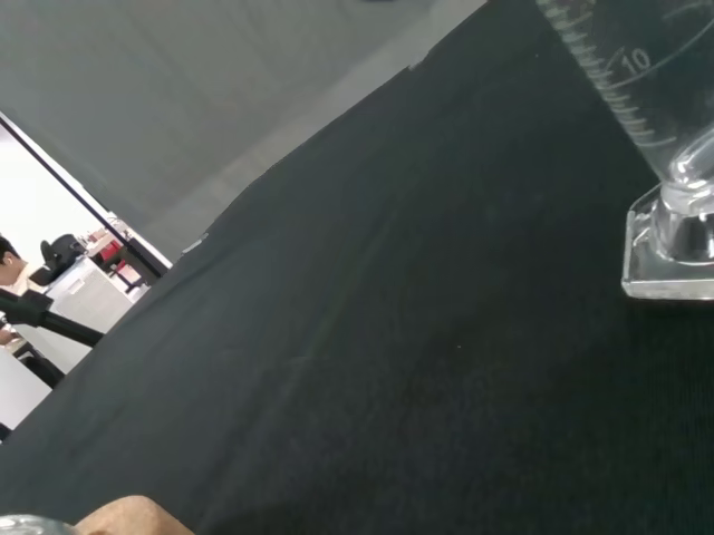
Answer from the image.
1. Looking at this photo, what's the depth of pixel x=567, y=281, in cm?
roughly 18.0 cm
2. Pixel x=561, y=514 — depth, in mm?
roughly 120 mm
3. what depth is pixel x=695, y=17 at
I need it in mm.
roughly 118 mm
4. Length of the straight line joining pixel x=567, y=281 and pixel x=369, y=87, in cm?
roughly 167.8 cm
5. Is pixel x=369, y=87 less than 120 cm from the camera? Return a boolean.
false
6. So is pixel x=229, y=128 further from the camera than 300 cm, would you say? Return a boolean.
false
